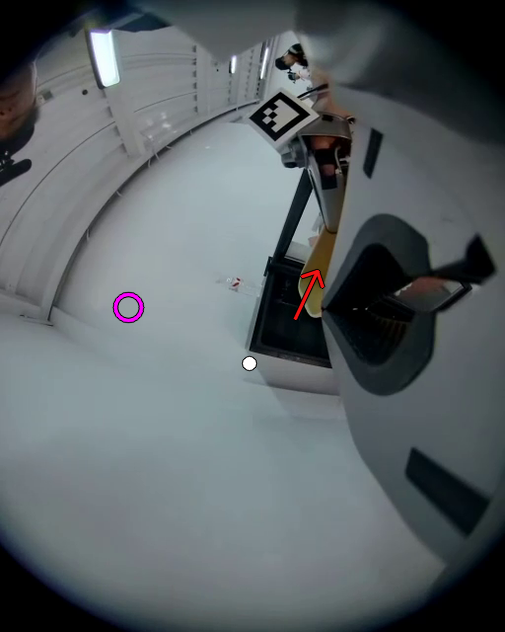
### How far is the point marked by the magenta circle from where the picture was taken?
84.2cm.

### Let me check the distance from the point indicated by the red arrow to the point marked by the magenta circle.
112.3cm.

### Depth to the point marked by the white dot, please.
85.5cm.

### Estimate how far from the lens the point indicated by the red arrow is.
21.0cm.

